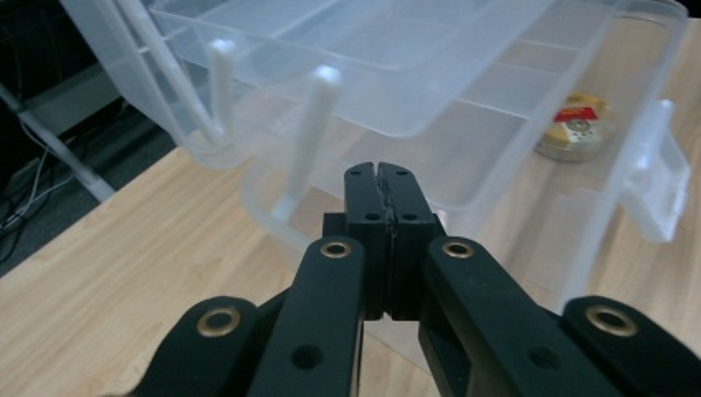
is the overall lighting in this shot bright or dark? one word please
bright
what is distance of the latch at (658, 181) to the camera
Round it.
22 cm
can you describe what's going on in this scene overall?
a black two-fingered gripper with its fingers closed reaches in from the bottom of the view toward a clear plastic container with tiered trays on a light wood-look table. a small round container with a yellow and red label can be seen through the plastic on the right. off the table's edge on the left there's a dark floor with some cables and a metal leg.
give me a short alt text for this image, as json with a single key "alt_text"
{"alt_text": "a black robot gripper in front of a clear plastic storage box on a wooden table"}
